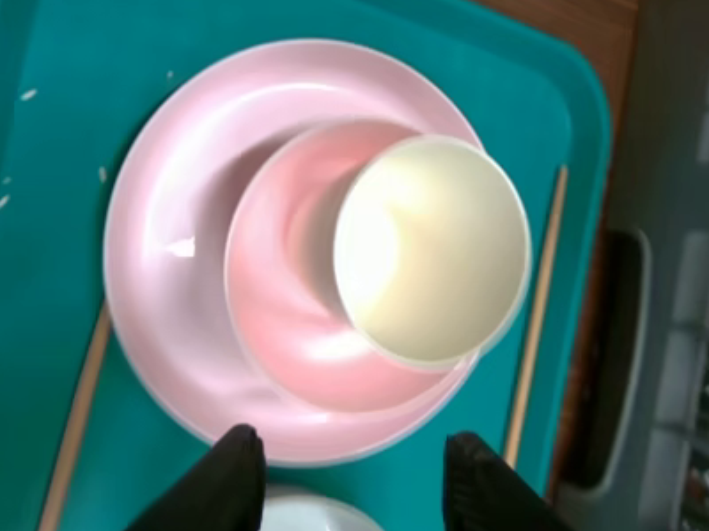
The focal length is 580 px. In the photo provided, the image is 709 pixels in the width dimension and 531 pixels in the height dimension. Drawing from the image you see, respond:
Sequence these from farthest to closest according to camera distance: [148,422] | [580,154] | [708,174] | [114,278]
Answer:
[580,154] > [708,174] > [148,422] > [114,278]

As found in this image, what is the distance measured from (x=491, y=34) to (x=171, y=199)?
183mm

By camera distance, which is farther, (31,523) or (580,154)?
(580,154)

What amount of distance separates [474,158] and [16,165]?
0.575ft

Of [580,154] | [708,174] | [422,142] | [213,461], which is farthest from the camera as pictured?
[580,154]

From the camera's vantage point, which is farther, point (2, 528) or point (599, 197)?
point (599, 197)

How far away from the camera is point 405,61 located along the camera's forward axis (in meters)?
0.284

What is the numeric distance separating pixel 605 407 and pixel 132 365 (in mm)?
260

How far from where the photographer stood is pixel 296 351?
0.851 ft

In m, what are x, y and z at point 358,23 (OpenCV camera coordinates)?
(0.002, -0.117, 0.274)

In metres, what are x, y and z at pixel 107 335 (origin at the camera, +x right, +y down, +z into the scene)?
(-0.103, 0.029, 0.240)

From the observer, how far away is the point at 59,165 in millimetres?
229

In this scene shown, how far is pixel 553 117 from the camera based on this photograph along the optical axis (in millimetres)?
323

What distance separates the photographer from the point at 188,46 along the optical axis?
24.5 centimetres

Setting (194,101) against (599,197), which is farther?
(599,197)

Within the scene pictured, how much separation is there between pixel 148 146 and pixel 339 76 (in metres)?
0.091

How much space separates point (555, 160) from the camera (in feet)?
1.068

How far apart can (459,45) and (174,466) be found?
246 mm

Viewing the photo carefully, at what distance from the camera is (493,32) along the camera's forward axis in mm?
294

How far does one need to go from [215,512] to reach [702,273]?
11.79 inches

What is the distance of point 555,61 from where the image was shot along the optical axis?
0.311 metres

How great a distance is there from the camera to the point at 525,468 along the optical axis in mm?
325

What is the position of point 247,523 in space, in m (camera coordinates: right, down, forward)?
(-0.016, 0.038, 0.085)
